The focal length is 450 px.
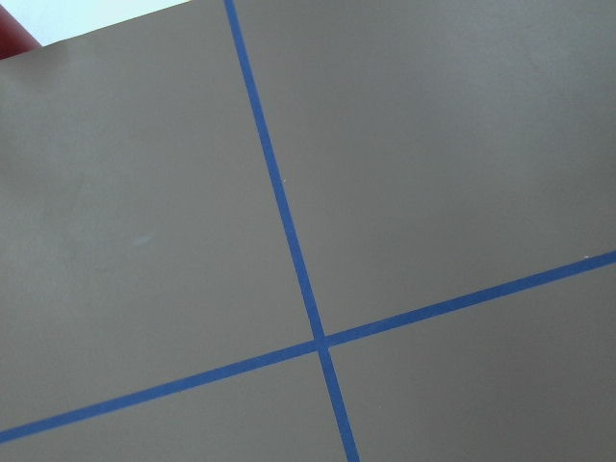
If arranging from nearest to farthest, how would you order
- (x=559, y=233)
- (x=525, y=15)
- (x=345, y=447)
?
(x=345, y=447) < (x=559, y=233) < (x=525, y=15)

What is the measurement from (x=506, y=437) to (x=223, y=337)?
0.839 ft

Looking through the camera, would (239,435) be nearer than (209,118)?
Yes

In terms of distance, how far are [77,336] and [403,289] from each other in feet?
1.009

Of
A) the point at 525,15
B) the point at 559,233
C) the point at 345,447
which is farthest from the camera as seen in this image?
the point at 525,15

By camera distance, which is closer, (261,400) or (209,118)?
(261,400)

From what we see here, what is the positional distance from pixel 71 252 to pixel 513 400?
16.93 inches

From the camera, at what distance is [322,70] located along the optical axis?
1.538ft

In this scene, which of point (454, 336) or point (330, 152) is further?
point (330, 152)

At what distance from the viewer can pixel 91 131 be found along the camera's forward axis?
47.5cm

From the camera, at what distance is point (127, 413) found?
39.9 centimetres

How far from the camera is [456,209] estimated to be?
41.9 centimetres

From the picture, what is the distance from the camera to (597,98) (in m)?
0.435

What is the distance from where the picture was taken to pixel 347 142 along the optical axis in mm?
446

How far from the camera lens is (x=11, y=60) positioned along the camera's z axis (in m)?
0.507

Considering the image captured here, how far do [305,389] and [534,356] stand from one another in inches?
7.84

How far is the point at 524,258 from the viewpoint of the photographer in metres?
0.403

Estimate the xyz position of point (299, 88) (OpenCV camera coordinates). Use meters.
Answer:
(-0.009, -0.151, 0.466)

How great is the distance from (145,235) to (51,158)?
0.141m

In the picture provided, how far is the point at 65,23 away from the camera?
2.053 feet

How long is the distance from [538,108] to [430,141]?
0.364 feet

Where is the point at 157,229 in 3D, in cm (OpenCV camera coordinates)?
(-14.8, -0.3, 44.0)

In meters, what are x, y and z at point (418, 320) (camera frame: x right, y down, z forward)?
(0.098, 0.078, 0.398)
